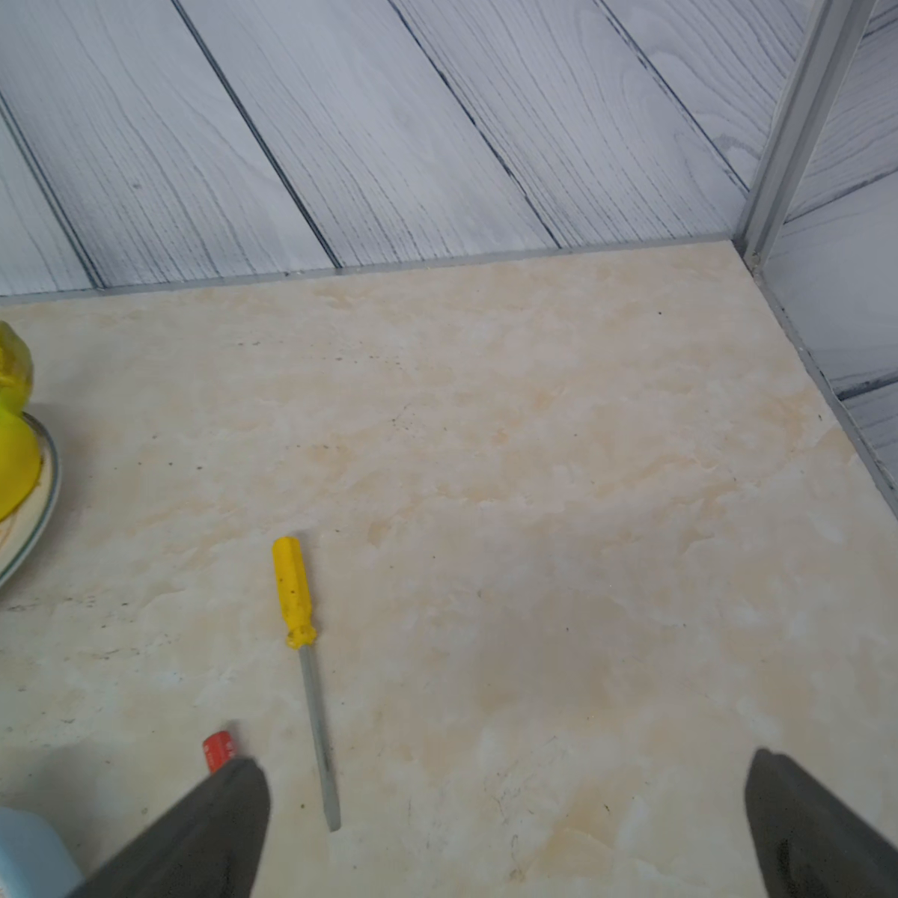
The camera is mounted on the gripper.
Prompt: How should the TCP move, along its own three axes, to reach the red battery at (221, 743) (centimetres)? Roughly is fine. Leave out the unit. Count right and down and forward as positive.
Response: -15, 15, 11

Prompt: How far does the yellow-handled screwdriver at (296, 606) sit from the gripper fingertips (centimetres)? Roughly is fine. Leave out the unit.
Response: 24

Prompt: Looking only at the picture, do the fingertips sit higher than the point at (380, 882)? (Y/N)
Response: Y

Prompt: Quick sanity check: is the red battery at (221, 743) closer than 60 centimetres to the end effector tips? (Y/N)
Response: Y

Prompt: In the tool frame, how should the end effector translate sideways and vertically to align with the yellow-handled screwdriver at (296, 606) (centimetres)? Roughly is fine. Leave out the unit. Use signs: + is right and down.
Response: -13, 11

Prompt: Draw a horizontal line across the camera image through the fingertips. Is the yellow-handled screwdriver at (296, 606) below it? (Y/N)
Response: N

